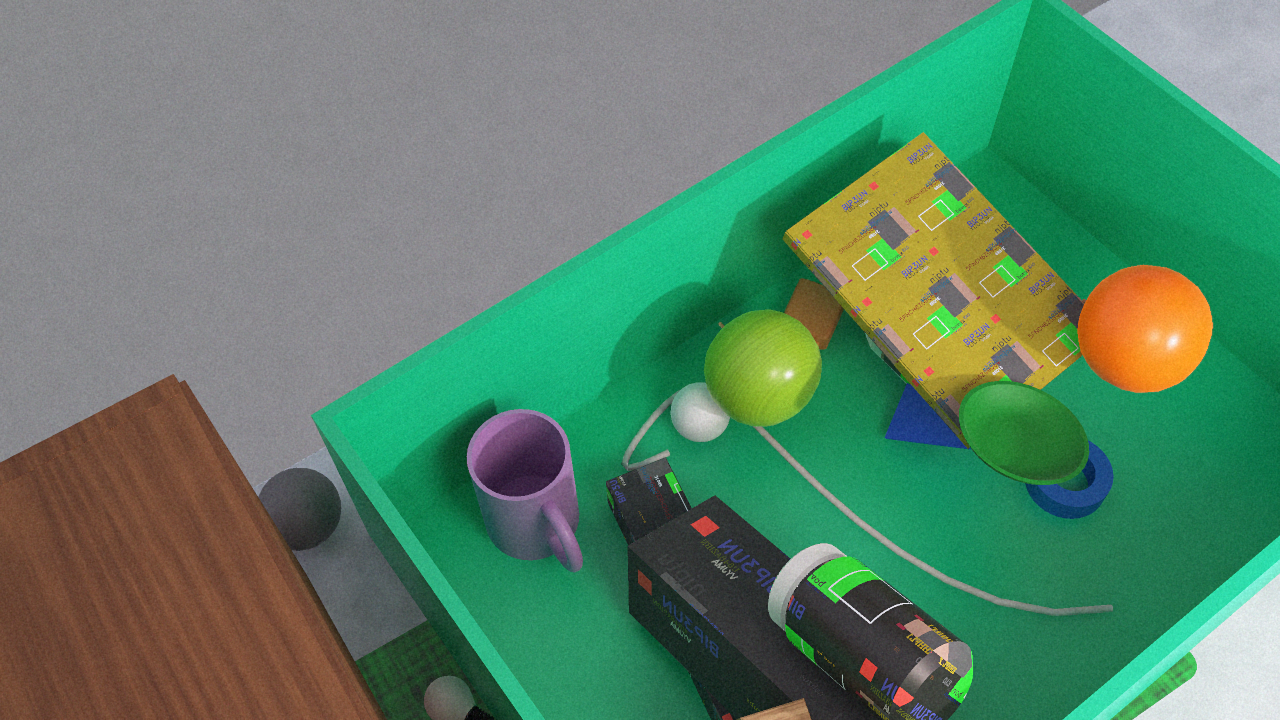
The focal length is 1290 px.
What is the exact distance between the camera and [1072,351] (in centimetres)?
85.0

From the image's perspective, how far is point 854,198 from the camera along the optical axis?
2.881 ft

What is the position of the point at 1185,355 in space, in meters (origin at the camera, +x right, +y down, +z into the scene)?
(0.332, -0.003, 0.787)

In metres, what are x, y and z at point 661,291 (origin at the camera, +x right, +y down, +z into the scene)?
(0.015, -0.048, 0.903)

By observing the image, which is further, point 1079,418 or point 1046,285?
point 1079,418

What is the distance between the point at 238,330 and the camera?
2043mm

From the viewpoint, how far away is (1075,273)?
1007 millimetres

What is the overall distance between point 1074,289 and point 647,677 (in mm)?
449

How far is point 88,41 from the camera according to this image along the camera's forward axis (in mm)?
2390

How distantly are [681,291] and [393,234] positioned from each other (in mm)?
1301

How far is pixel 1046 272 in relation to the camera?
869 mm

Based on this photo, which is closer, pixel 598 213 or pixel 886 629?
pixel 886 629

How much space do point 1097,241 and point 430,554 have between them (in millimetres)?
571

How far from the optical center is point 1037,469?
2.631 ft

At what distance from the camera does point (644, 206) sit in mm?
2156

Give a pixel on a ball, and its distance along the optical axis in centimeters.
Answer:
(697, 414), 90.4 centimeters

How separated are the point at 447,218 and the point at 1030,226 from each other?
1292 millimetres

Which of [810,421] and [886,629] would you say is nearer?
[886,629]

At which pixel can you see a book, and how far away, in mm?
(940, 280), 862 mm
